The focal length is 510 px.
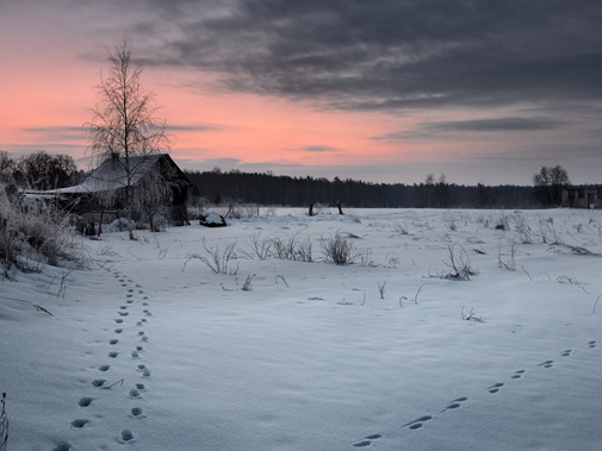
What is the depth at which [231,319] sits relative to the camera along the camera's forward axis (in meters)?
6.04

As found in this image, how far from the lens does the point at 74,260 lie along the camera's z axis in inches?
397

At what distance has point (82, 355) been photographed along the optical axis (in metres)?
4.42

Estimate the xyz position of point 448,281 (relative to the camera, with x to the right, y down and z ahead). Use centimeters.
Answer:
(261, 99, 891)

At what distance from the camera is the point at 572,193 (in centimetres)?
5765

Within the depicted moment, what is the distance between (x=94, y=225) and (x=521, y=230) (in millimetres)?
17109

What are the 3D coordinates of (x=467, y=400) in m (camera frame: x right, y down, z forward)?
(1.26, 1.32, 3.81)

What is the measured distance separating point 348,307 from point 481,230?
15.1 meters

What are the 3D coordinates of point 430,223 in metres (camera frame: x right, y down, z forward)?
(6.66, -0.13, 25.81)

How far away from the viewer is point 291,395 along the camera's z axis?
3.86 metres

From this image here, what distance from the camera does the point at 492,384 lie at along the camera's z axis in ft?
13.5

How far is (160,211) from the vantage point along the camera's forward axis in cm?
2589

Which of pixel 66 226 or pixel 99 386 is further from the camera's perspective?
pixel 66 226

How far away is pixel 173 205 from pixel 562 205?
46.8m

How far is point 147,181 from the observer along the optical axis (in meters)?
25.1

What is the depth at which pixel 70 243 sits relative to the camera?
10551 mm

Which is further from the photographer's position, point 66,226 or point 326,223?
point 326,223

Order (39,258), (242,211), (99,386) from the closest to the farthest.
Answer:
(99,386), (39,258), (242,211)

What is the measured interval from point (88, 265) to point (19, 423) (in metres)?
7.68

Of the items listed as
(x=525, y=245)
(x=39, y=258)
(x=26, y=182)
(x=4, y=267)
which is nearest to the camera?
(x=4, y=267)

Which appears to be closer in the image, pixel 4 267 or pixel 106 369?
pixel 106 369

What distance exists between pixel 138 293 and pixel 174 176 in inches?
951

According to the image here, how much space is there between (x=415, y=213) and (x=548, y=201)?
45718mm
